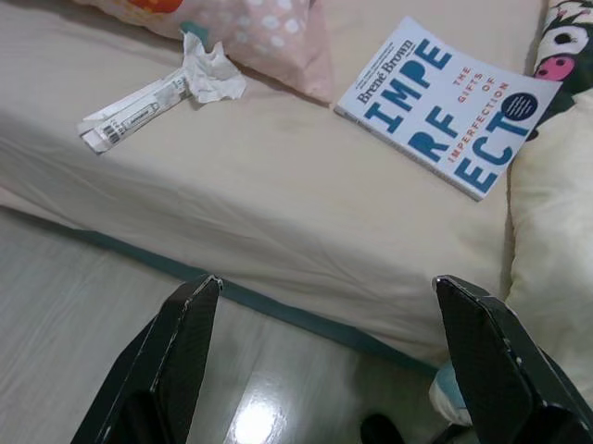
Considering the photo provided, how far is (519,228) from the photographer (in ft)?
1.292

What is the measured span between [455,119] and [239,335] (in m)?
0.557

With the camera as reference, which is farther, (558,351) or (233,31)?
(233,31)

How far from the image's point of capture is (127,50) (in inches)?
17.40

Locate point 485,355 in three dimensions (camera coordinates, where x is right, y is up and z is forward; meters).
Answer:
(0.040, -0.030, 0.083)

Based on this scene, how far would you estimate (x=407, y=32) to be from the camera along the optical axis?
1.527ft

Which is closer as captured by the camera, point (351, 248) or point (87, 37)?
point (351, 248)

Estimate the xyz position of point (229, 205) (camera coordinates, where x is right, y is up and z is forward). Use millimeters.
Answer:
(-77, 17, 393)

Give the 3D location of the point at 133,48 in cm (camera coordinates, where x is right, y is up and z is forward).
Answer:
(-20.4, 21.0, 44.6)

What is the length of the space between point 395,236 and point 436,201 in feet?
0.226

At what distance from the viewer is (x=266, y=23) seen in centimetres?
39.7

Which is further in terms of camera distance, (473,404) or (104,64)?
(104,64)

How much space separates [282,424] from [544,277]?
54.3 centimetres

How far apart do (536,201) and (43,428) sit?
32.52 inches

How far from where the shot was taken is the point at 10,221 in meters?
0.795

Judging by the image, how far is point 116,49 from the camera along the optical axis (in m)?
0.440

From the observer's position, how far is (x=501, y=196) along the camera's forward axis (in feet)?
1.412

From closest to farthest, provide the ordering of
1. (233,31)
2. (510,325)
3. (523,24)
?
(510,325) → (233,31) → (523,24)

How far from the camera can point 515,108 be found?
0.428 meters

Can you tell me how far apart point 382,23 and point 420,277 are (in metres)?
0.370

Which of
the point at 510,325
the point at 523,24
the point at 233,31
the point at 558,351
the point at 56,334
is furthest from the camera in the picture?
the point at 56,334

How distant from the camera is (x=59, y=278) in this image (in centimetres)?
75.6

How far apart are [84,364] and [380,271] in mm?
614
